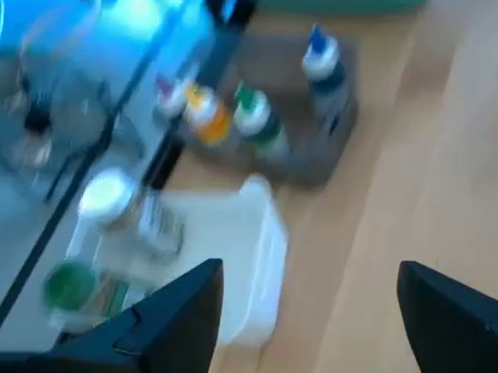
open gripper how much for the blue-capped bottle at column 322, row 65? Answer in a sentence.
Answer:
A grasp on the blue-capped bottle at column 322, row 65 requires a jaw opening of about 3.6 cm.
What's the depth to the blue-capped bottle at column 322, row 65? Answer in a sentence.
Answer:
The camera depth at the blue-capped bottle at column 322, row 65 is 36.2 cm.
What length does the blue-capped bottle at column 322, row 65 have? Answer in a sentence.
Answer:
Physically, the blue-capped bottle at column 322, row 65 is about 8.8 cm in length.
